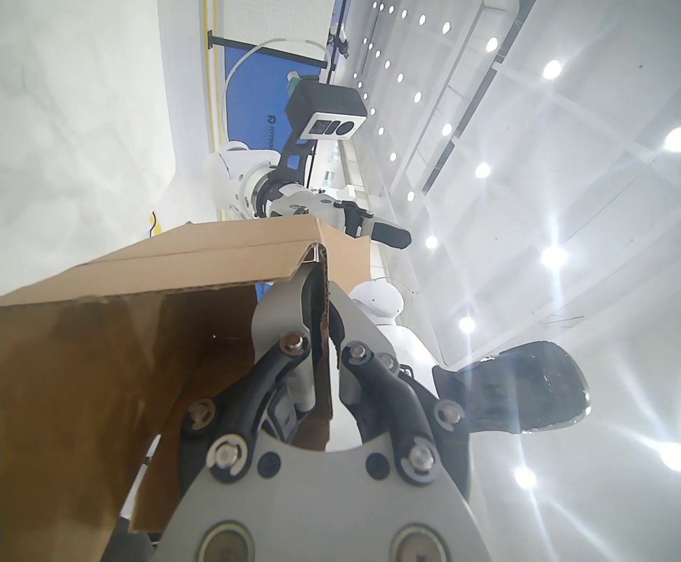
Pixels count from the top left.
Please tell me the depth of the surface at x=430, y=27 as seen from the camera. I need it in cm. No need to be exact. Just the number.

509

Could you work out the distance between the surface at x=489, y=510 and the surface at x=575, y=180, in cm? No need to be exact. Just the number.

500

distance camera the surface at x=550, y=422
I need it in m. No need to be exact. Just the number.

0.42

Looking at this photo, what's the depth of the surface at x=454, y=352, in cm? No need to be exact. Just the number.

479

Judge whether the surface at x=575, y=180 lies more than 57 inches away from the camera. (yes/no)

Yes.

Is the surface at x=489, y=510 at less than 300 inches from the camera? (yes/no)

Yes.

